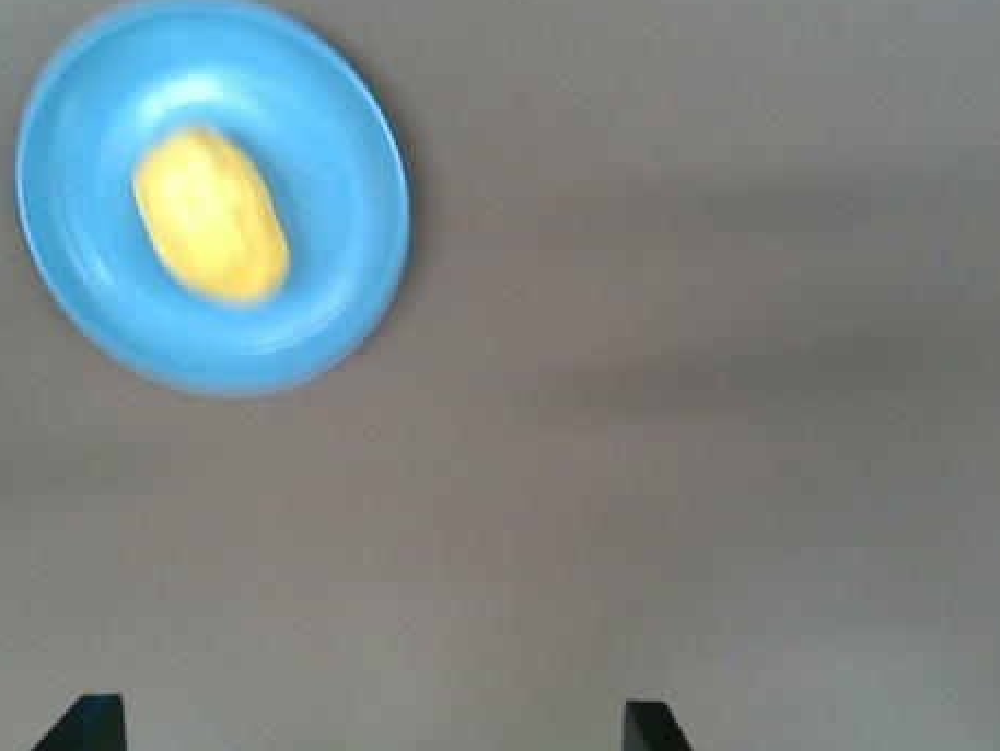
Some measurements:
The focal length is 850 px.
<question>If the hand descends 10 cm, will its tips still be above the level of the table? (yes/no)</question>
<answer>yes</answer>
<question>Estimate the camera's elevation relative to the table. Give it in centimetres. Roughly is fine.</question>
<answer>47</answer>
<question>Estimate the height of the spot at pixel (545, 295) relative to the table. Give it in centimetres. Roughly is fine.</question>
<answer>0</answer>
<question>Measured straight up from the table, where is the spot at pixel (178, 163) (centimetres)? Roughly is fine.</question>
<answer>5</answer>
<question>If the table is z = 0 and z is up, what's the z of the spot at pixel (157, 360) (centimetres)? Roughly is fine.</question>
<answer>2</answer>
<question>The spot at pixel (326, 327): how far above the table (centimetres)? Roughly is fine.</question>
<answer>2</answer>
